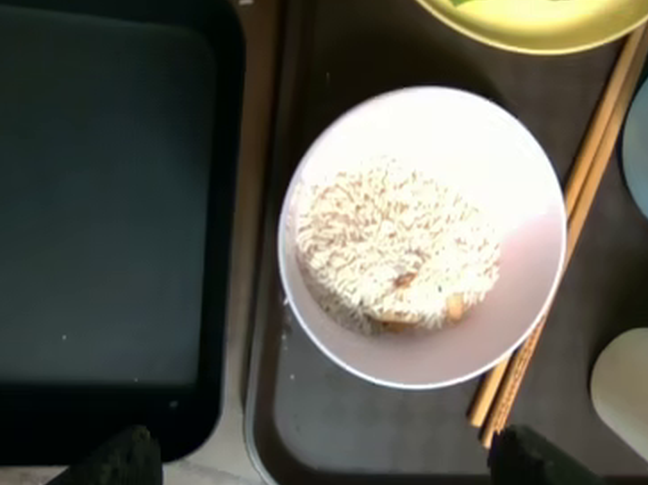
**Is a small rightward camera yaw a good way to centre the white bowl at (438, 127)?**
yes

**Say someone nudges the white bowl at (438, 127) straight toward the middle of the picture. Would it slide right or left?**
left

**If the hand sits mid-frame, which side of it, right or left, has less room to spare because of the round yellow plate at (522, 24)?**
right

